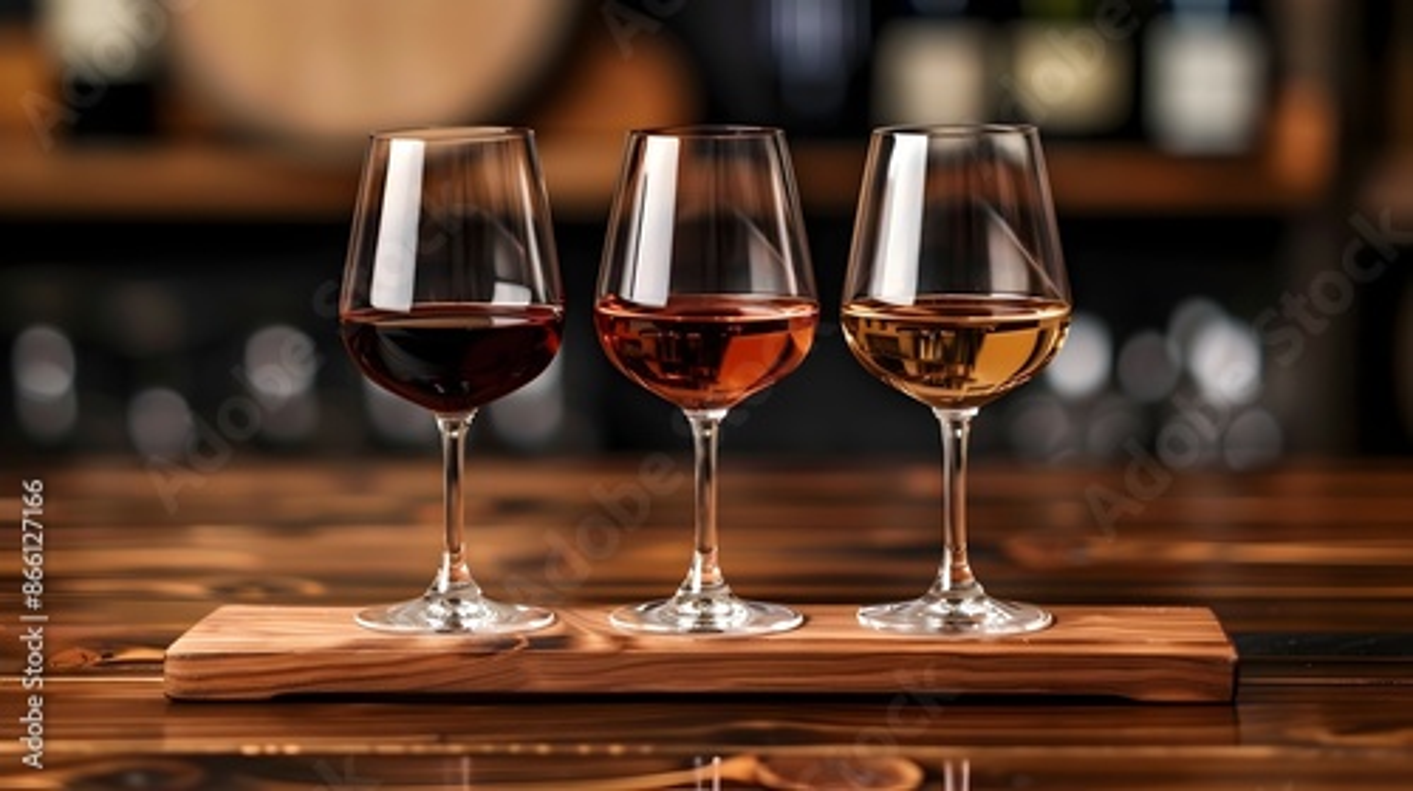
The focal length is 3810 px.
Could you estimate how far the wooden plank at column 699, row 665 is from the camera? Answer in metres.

1.435 m

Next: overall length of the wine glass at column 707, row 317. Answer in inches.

7.8 in

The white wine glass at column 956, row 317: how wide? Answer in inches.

3.5 in

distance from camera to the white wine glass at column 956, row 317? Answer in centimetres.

150.1 cm

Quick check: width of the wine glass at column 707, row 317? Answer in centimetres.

8.7 cm

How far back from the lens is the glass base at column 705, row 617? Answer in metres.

1.500 m

